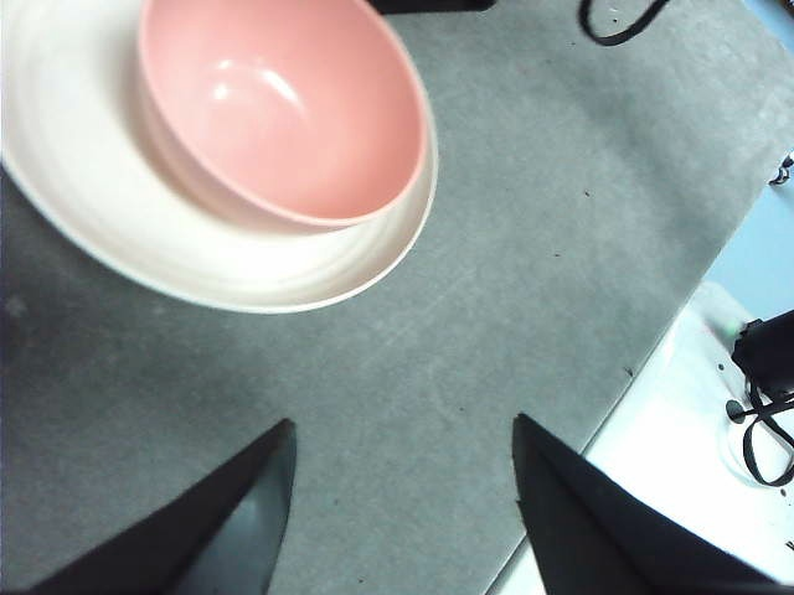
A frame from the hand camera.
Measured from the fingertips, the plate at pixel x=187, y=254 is 0.217 m away.
